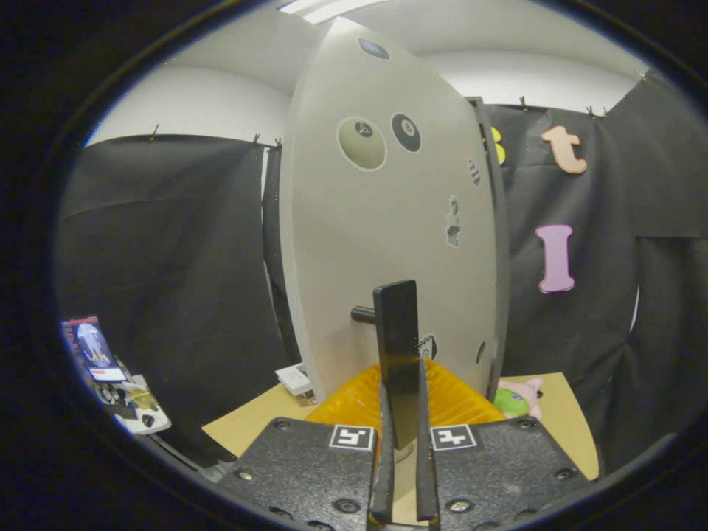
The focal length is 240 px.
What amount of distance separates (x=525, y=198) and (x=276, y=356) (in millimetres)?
1487

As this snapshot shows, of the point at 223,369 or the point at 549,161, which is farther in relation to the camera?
the point at 223,369

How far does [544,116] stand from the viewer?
0.568 meters

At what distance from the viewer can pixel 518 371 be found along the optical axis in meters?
0.775

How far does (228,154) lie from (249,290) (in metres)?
0.889

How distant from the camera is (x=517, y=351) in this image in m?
0.781

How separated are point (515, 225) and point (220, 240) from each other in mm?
1348

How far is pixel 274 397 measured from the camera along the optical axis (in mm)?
775

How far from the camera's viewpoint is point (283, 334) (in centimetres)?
120.3

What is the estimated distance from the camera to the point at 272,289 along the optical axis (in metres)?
1.209

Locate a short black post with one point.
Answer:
[363,315]

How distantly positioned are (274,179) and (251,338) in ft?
3.278

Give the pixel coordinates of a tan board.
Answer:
[571, 420]

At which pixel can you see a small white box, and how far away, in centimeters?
[295, 380], 73.9 centimeters

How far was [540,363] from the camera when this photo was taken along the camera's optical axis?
721 millimetres

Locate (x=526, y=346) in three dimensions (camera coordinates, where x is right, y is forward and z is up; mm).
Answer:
(717, 757, -410)

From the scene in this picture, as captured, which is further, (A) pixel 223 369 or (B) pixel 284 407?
(A) pixel 223 369

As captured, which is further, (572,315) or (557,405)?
(572,315)

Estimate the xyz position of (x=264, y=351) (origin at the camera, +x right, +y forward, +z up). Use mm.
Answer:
(-505, 1140, -517)

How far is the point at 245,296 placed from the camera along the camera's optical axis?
1132mm

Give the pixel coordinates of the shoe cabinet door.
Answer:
[380, 236]
